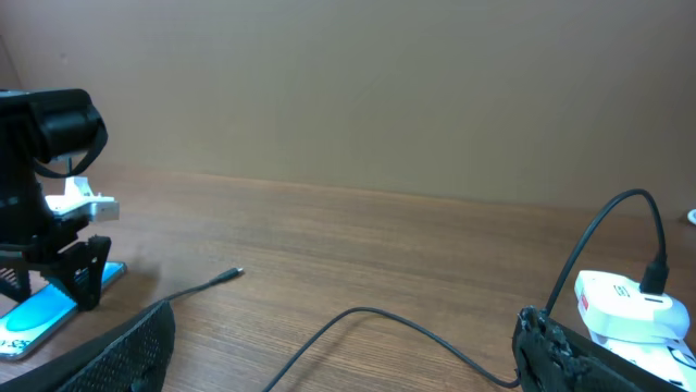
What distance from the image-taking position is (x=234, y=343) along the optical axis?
0.33 meters

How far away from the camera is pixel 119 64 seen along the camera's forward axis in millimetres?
750

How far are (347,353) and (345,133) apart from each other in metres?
0.41

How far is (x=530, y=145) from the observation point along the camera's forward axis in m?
0.56

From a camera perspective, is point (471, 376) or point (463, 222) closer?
point (471, 376)

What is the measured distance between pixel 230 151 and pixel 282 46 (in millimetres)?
248

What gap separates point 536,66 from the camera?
0.51 metres

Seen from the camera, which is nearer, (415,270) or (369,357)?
(369,357)

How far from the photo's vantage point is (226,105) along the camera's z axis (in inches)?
27.58

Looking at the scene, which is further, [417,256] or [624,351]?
[417,256]

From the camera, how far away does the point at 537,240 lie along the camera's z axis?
0.49 m

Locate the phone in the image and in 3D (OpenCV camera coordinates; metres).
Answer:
(44, 310), at (-0.317, 0.122, 0.369)

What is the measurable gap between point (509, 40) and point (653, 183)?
0.31 m

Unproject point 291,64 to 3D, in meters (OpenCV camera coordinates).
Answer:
(-0.093, -0.230, 0.624)

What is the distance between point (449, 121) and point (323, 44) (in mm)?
247

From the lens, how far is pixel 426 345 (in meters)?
0.33

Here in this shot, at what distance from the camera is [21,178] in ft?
1.07

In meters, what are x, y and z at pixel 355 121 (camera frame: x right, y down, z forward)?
(0.019, -0.131, 0.629)
